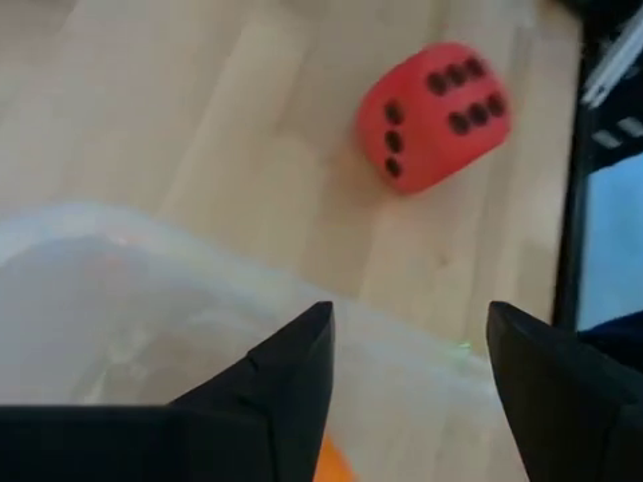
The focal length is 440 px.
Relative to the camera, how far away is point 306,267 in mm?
312

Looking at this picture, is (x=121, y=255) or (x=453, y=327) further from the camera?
(x=453, y=327)

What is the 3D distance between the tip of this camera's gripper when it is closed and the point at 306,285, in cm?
20.5

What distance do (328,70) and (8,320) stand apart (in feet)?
0.886

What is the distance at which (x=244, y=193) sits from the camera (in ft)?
1.007

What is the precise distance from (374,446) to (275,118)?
249mm

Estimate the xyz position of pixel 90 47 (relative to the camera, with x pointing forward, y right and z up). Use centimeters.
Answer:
(28.9, -14.5, 12.2)

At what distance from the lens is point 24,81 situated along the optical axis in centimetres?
27.3

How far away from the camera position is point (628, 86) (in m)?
0.542

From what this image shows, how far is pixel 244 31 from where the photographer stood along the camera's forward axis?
33.0cm

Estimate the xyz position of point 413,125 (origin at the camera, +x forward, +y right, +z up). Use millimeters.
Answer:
(294, 64, 80)

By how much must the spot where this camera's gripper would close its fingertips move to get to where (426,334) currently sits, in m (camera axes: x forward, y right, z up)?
(0.230, 0.062, -0.054)

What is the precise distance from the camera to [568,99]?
0.459m

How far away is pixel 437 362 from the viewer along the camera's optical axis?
33.7 centimetres

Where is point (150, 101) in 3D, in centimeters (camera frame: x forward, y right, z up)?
(29.6, -11.1, 9.2)

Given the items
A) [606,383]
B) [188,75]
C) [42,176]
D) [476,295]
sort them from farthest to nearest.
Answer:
[476,295] → [188,75] → [42,176] → [606,383]

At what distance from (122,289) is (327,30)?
0.829 feet

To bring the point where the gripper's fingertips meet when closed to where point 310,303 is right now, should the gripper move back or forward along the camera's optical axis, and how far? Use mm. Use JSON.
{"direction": "forward", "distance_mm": 201}

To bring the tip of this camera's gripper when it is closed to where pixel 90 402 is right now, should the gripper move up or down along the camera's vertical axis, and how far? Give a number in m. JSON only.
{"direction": "down", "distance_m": 0.069}

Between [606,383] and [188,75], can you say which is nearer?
[606,383]

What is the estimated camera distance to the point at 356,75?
359 mm

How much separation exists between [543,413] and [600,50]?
552mm

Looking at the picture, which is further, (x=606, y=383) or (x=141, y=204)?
(x=141, y=204)

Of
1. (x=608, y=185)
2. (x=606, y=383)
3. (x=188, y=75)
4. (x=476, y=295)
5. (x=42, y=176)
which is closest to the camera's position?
(x=606, y=383)

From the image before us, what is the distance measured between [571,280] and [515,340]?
0.376m

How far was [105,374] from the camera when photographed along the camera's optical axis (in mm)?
257

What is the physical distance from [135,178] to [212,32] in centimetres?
12.3
